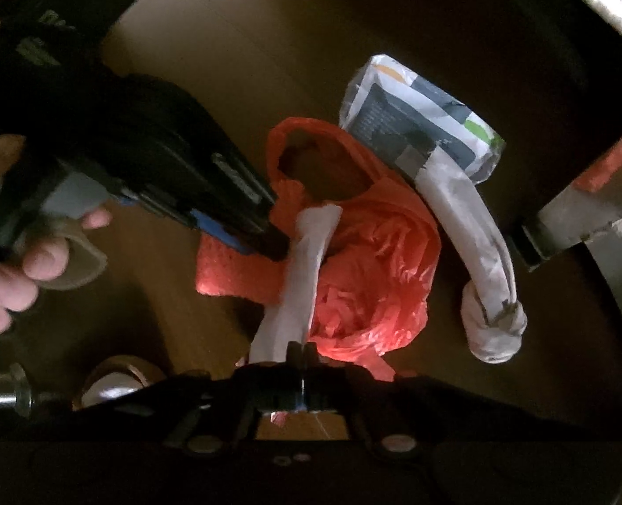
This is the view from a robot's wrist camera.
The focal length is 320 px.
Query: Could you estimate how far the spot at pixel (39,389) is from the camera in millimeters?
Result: Maybe 284 mm.
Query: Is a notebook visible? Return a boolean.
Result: False
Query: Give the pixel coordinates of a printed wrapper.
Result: (425,118)
